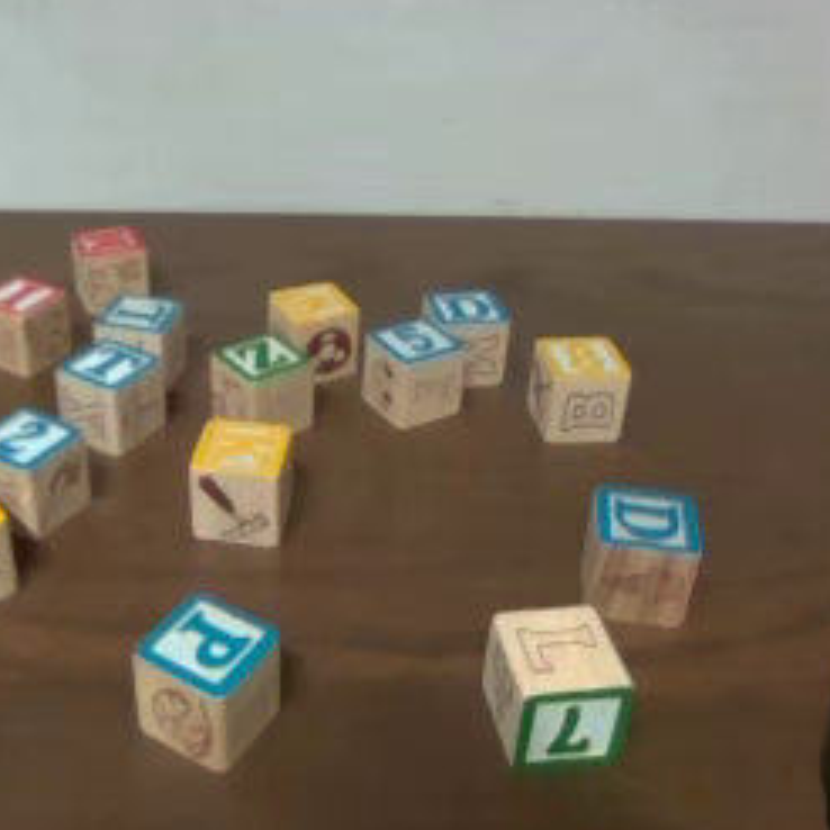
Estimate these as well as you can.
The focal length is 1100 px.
The blue-faced cube near (207, 656) is roughly 3.9 cm across.
